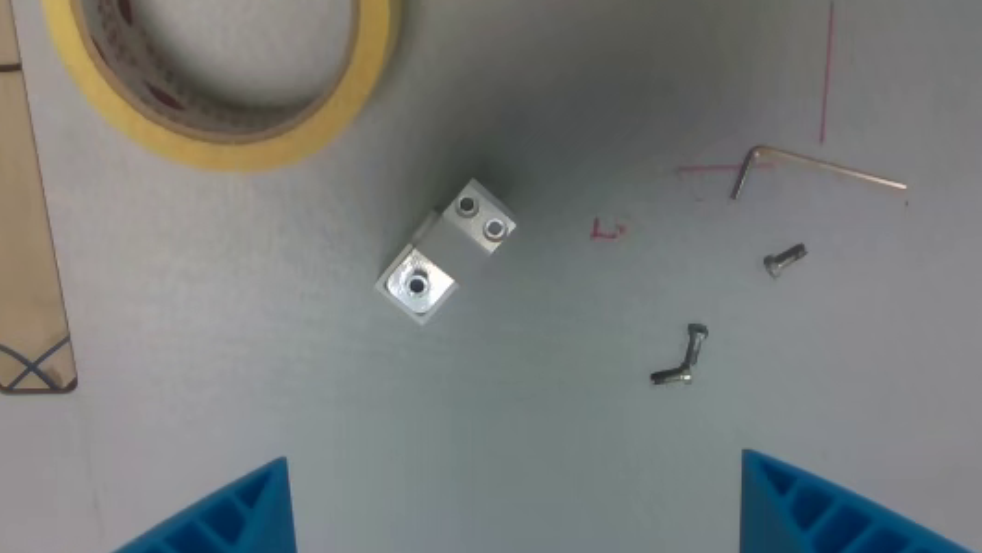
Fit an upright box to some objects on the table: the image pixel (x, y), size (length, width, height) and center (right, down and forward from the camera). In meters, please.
1. silver metal bracket: [450, 246], [0.051, 0.024, 0.031], [-0.015, -0.010, 0.385] m

